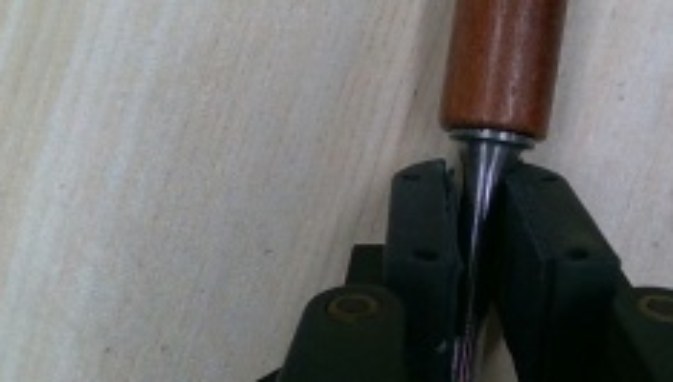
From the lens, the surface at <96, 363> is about 0.12 meters away.
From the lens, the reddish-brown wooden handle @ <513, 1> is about 0.08 meters away.
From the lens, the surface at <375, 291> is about 0.08 meters away.
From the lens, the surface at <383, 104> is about 0.11 meters away.
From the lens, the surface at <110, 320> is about 0.12 meters away.
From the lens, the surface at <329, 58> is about 0.11 meters away.
